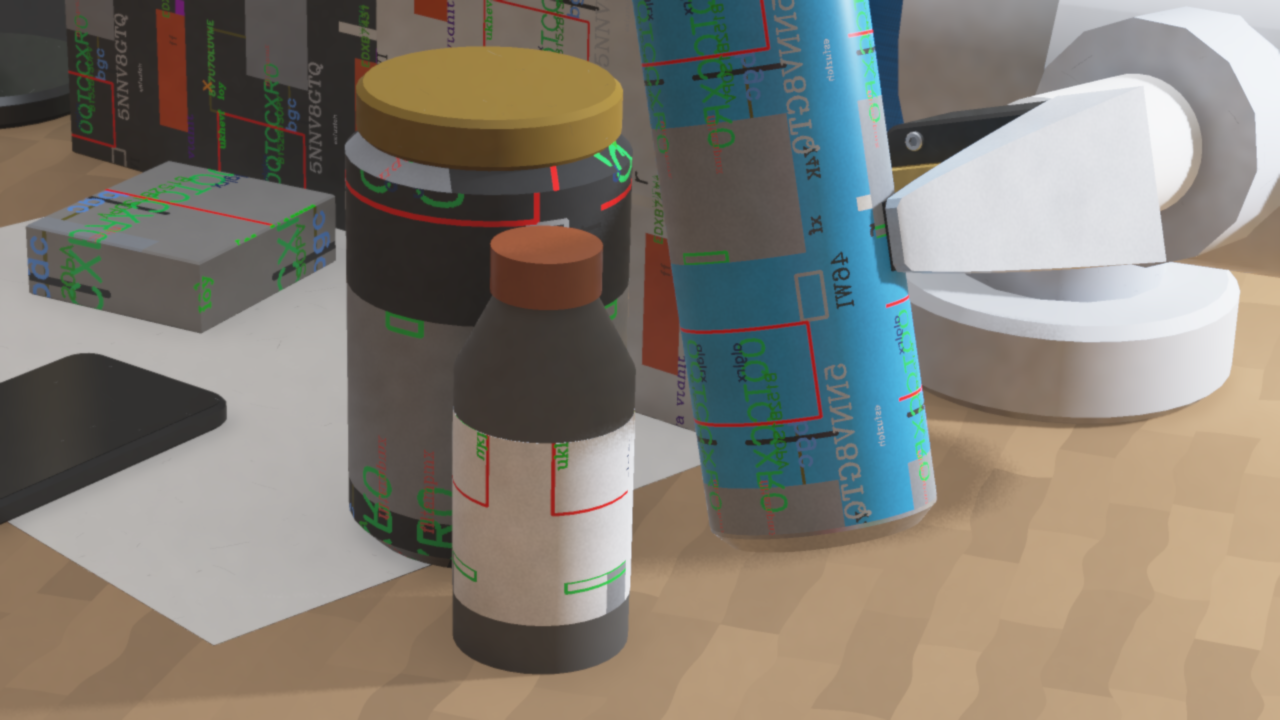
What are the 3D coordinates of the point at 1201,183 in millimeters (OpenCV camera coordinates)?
(159, -50, 837)

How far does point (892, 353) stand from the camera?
66.4 cm

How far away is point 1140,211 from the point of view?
28.54 inches

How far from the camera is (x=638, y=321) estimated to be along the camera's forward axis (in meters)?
0.97

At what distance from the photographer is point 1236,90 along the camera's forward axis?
32.55 inches

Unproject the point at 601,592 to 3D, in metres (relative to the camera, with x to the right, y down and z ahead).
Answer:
(-0.011, 0.064, 0.807)

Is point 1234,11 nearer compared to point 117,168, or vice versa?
point 1234,11

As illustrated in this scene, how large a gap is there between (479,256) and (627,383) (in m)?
0.06

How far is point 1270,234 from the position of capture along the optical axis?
2.851ft

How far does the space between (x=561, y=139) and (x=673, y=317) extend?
0.15 m

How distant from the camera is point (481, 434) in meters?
0.79

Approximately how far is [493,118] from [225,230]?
26.3 cm

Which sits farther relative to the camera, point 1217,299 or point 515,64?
point 1217,299

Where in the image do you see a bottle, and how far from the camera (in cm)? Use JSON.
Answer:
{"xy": [542, 463], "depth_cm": 78.5}

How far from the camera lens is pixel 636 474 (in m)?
0.93

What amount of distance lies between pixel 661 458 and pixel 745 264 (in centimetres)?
29.6

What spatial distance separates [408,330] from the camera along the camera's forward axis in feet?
2.75

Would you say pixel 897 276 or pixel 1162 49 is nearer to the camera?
pixel 897 276
